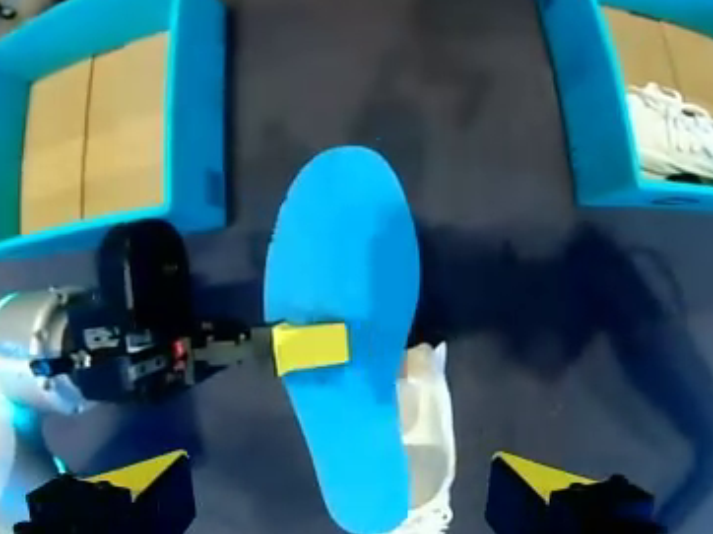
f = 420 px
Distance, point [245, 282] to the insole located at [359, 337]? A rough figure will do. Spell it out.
eleven inches
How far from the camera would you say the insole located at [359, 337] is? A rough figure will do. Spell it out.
nine inches
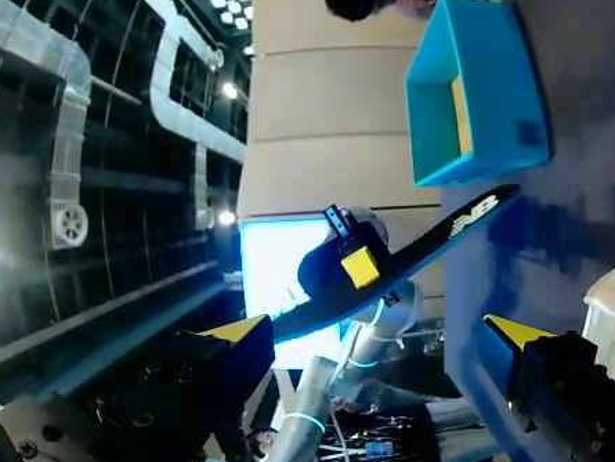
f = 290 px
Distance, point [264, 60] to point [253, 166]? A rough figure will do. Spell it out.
thirty-nine inches
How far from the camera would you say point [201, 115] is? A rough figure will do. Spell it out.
two hundred six inches
